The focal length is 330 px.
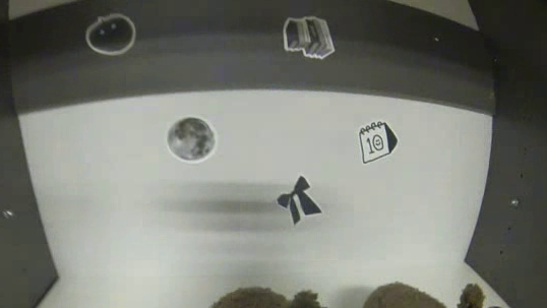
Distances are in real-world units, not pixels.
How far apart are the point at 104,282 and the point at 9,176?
0.170 m

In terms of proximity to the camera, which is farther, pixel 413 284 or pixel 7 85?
pixel 413 284

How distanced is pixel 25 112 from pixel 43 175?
0.075 m

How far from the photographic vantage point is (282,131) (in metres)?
0.295

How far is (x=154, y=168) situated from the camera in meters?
0.281

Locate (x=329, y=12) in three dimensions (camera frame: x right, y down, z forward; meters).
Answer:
(0.061, -0.149, 0.272)

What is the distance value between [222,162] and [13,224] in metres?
0.204

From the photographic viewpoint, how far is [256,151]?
296 millimetres

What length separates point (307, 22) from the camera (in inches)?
10.68

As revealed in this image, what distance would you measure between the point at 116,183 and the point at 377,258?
0.995 ft

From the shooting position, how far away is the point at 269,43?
10.66 inches

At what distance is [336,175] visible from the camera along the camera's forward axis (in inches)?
12.49

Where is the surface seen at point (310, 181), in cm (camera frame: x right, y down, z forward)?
(3.6, 2.8, 31.5)

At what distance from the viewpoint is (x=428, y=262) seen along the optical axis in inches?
14.68

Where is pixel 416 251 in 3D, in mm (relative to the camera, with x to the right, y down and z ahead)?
(186, 119, 365)

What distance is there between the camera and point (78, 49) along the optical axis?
0.236 m

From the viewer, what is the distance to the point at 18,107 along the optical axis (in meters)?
0.235

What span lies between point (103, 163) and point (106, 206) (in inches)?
2.03

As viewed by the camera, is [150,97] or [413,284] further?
[413,284]

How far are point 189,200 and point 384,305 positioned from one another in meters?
0.201
